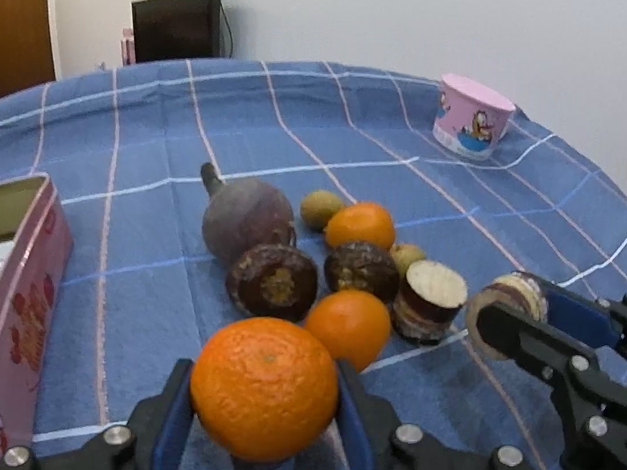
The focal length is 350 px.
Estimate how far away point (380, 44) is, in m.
0.952
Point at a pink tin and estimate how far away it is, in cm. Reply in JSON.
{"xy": [472, 118], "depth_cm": 32.5}
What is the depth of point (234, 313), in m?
0.170
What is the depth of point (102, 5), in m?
1.968
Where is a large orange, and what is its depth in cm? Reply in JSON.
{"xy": [261, 380], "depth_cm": 9.2}
